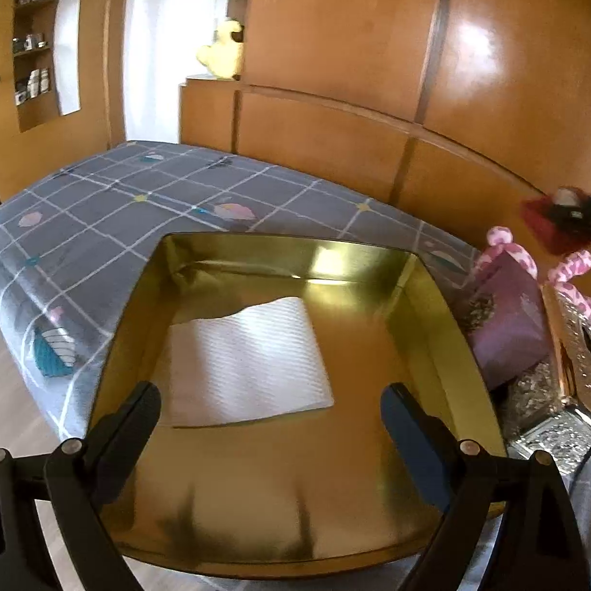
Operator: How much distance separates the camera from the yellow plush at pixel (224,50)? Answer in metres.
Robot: About 0.521 metres.
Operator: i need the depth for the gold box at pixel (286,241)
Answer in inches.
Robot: 11.8 inches from the camera.
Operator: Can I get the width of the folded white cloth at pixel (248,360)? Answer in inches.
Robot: The folded white cloth at pixel (248,360): about 4.9 inches.
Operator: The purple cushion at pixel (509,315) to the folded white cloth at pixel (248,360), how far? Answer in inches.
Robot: Around 8.6 inches.
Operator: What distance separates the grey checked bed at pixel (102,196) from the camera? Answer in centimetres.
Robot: About 44.4 centimetres.
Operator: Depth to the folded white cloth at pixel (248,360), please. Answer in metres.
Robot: 0.235 metres.
